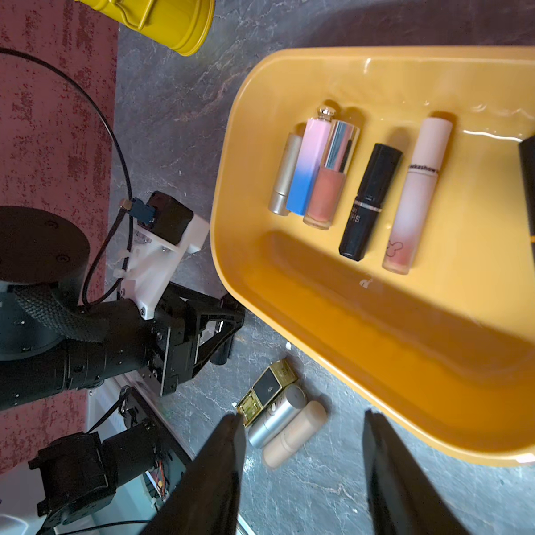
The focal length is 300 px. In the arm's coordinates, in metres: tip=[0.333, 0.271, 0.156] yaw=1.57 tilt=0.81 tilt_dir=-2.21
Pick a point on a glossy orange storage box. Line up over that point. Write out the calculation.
Glossy orange storage box: at (494, 370)
Where the gripper would land: (435, 339)
Gap right in the picture ≈ 0.034 m
Gap up in the picture ≈ -0.012 m
Picture right, in the arm's axes = (cos(yaw), sin(yaw)) = (cos(1.57), sin(1.57)) = (0.001, 1.000)
Picture up, in the arm's axes = (-sin(yaw), cos(yaw)) = (-1.000, 0.001)
Move = gap right × picture right + gap up × picture up = 0.034 × (0.001, 1.000) + (-0.012) × (-1.000, 0.001) = (0.012, 0.034) m
Goal = tip + move = (0.333, 0.271) + (0.012, 0.034) = (0.345, 0.305) m
Length of the move = √(0.012² + 0.034²) = 0.036 m
Lined up already (within 0.02 m)? 0.036 ≥ 0.02, so no
